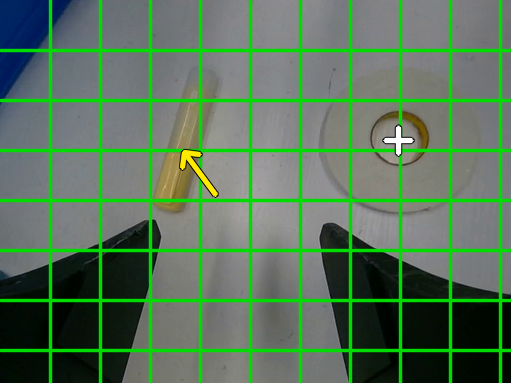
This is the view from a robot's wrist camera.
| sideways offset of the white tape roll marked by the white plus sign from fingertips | 11.8cm to the right |
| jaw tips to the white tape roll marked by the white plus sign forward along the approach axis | 10.1cm |
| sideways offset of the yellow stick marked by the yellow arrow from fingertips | 4.5cm to the left |
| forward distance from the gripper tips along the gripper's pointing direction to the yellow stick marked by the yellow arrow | 9.6cm |
